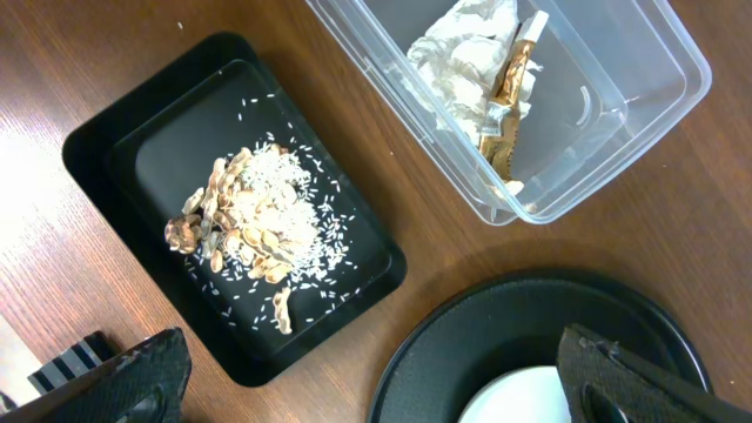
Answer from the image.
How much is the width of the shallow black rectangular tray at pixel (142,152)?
roughly 19.1 centimeters
